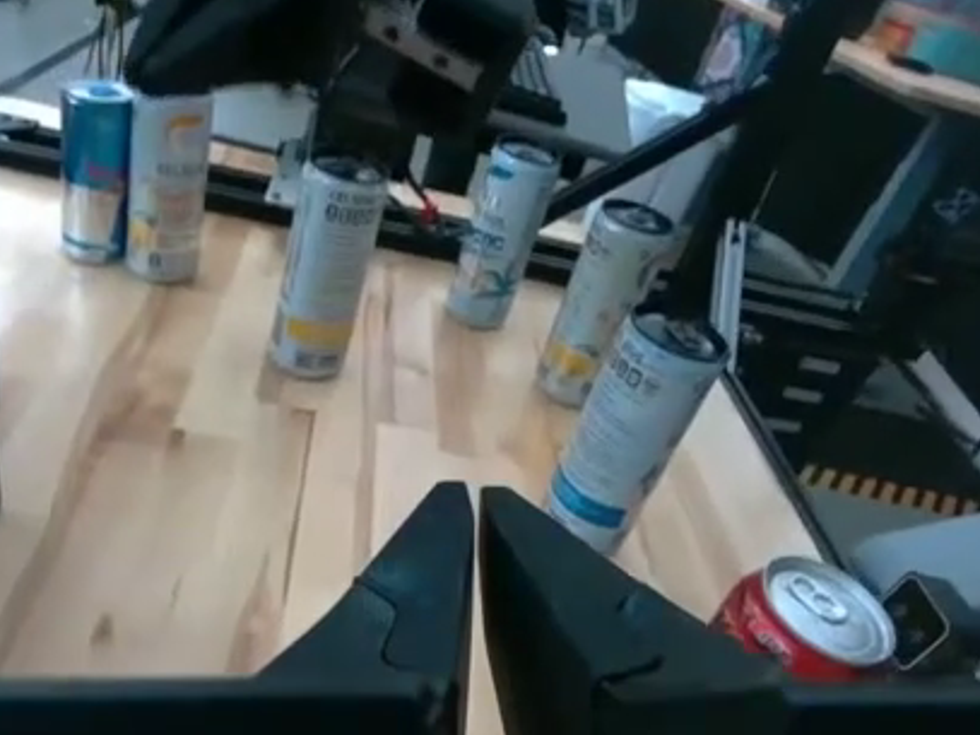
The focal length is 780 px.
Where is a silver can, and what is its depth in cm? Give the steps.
Location: (629, 239)
Edges: (545, 392), (647, 206)
Size in pixels = sqrt((647 - 545)**2 + (392 - 206)**2) = 212 px
True size ~ 16.0 cm
Distance from the camera = focal length * true size / size in pixels = 780 * 16.0 / 212 = 58.9 cm
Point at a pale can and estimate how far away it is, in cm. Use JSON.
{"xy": [340, 203], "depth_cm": 49.1}
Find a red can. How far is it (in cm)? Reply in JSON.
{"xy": [800, 613], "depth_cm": 31.0}
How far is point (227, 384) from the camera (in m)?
0.543
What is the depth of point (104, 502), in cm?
43.3
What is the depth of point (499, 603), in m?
0.088
